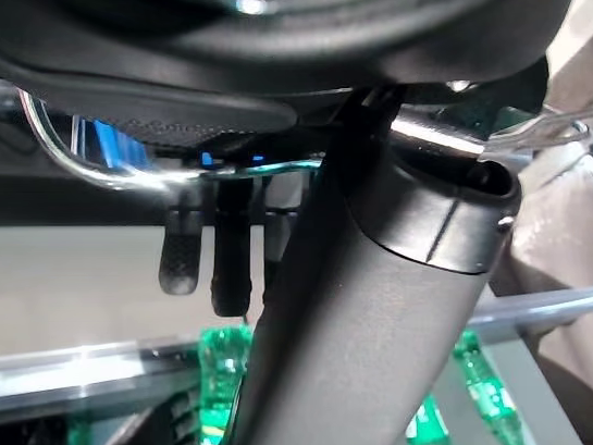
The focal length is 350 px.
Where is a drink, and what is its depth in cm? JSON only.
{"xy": [492, 400], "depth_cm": 58.3}
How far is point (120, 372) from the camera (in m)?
0.414
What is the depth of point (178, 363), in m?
0.439
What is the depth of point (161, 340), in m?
0.433
